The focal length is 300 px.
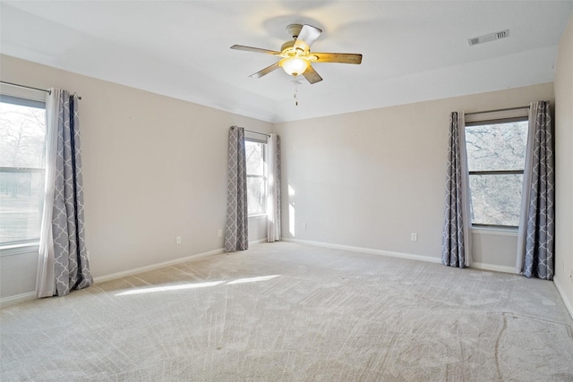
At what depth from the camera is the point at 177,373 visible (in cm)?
193

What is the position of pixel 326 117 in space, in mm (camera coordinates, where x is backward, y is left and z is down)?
(-5715, -753, -1387)

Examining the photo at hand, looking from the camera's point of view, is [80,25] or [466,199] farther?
[466,199]

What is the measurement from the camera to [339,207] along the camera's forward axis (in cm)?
556

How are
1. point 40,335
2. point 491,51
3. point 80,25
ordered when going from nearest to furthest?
point 40,335 < point 80,25 < point 491,51

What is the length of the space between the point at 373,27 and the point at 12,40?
11.5ft

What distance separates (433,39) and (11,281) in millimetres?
5062

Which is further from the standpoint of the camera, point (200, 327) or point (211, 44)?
point (211, 44)

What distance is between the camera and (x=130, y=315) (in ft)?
9.10

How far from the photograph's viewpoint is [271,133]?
6297mm

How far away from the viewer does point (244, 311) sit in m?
2.84

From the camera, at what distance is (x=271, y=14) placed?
9.18 ft

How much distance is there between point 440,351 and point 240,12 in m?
3.24

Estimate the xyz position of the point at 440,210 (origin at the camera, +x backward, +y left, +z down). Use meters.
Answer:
(-4.58, -2.33, 0.30)

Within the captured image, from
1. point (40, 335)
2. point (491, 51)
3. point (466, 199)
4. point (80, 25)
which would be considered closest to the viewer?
point (40, 335)

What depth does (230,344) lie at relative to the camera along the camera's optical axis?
2.26 m

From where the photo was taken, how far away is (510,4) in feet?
8.66

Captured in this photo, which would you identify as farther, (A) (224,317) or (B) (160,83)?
(B) (160,83)

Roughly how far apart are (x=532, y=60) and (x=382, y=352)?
3.85 metres

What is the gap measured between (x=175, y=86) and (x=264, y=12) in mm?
2063

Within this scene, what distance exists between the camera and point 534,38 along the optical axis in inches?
127

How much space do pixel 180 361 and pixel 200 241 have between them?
9.68 feet

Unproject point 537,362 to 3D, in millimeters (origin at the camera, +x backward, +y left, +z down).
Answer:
(-2035, -1690, 1157)
